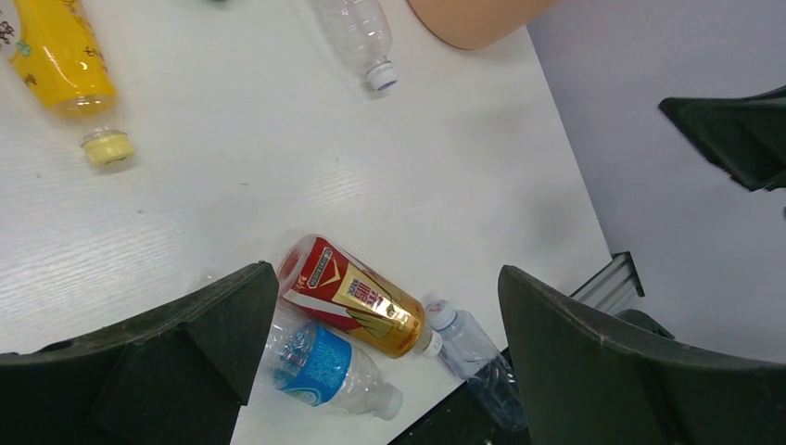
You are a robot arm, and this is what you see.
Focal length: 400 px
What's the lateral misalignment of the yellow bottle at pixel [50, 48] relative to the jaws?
left 24.0 cm
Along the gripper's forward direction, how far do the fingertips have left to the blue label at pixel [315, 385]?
2.5 cm
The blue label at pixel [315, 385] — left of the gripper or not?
yes
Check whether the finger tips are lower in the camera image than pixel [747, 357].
no
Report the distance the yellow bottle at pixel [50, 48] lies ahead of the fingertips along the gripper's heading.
18.7 cm
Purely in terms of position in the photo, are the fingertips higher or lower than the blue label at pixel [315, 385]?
higher
